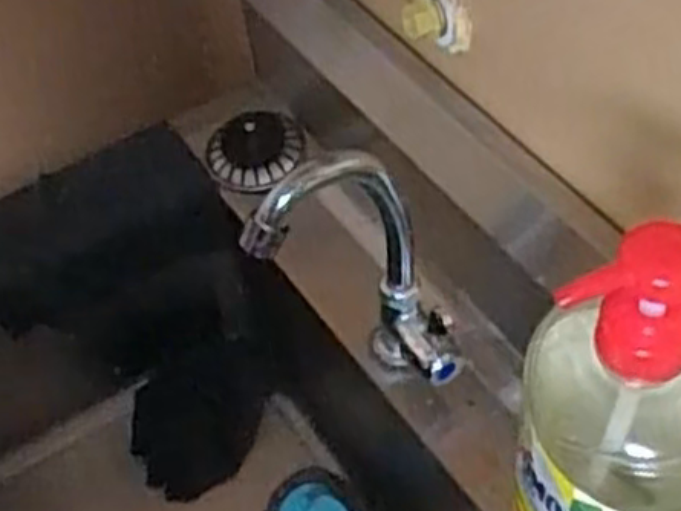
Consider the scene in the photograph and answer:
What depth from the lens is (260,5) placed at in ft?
2.391

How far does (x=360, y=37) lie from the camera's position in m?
0.749

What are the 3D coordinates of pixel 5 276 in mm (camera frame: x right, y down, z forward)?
(-242, 15, 736)

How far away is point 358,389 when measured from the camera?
847mm

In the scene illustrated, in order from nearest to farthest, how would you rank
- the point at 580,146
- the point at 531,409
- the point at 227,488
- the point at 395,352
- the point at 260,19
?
1. the point at 531,409
2. the point at 580,146
3. the point at 395,352
4. the point at 260,19
5. the point at 227,488

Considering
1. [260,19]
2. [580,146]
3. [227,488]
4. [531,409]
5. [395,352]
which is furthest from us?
[227,488]

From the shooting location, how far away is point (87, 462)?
0.825 meters

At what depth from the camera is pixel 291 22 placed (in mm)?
739

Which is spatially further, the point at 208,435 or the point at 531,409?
the point at 208,435

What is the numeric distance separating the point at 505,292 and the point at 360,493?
0.207 meters

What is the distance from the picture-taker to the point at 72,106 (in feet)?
2.852

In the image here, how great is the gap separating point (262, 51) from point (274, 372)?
0.259m

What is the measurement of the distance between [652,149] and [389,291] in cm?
17.7

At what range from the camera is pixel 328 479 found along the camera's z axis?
2.502ft

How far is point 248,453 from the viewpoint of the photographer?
82.6 cm

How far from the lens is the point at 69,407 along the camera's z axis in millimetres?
826

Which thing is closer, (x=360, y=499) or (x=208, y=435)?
(x=360, y=499)

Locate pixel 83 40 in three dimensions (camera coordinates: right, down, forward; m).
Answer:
(-0.202, -0.169, 0.803)

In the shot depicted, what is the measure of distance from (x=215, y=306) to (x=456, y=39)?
32.1cm

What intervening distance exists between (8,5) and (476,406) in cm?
47.1

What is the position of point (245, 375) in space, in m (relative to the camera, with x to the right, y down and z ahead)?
(-0.078, 0.099, 0.841)

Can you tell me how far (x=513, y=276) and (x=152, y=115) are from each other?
1.162ft

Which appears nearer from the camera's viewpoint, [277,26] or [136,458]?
[277,26]
